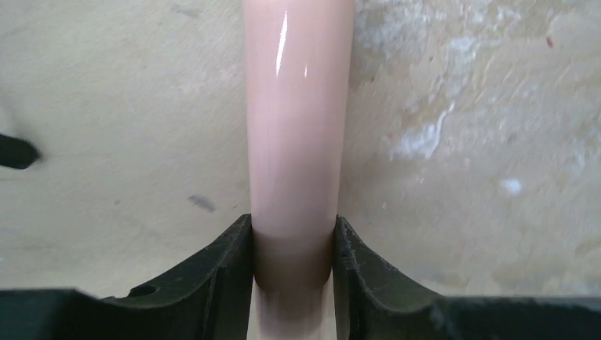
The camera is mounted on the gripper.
point (102, 136) observed depth	175 mm
lens-to-point (384, 254) distance	172 mm
point (159, 271) distance to camera	199 mm
true distance point (303, 126) to point (159, 271)	147 mm
point (261, 319) distance from lens	138 mm
greater camera distance (point (518, 170), point (303, 126))	point (518, 170)
